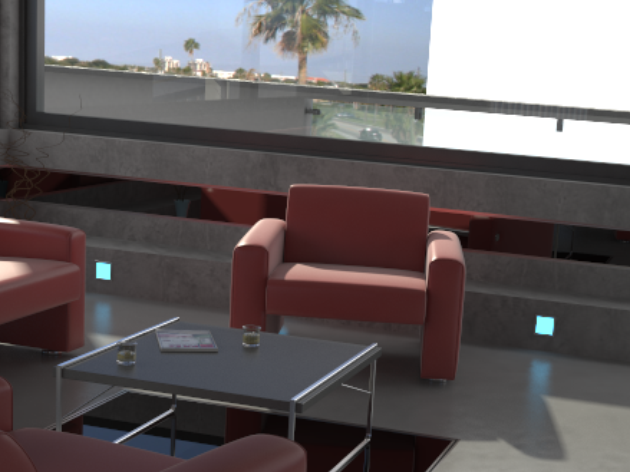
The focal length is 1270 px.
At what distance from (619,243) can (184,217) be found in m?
2.84

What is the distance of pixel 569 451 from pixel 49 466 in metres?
2.78

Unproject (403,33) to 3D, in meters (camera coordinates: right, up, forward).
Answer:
(0.56, 1.26, 8.06)

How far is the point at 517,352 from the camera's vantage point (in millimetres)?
7329

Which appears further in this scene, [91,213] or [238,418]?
[91,213]

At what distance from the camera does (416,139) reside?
8.11 metres

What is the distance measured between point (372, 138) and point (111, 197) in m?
1.82

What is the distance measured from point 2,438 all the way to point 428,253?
4360 mm

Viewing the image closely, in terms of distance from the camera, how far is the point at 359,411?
5932 mm

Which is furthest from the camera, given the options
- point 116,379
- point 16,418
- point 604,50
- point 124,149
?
point 124,149

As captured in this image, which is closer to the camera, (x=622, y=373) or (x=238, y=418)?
(x=238, y=418)

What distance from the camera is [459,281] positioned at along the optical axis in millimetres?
6368

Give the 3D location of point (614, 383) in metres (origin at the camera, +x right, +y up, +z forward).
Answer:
(1.61, -0.79, 6.71)

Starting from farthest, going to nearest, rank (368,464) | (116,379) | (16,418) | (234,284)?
(234,284), (16,418), (368,464), (116,379)

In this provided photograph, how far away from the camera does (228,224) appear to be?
8.41 m

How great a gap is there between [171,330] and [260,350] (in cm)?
44

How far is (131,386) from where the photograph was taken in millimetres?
4693

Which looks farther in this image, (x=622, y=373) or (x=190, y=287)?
(x=190, y=287)

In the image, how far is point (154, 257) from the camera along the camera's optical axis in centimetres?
818

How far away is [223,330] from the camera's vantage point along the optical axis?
5.56 metres

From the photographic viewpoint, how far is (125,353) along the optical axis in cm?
488

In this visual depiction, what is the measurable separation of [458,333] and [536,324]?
1.14 metres

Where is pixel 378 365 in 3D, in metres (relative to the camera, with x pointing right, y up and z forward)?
(0.34, -0.70, 6.84)
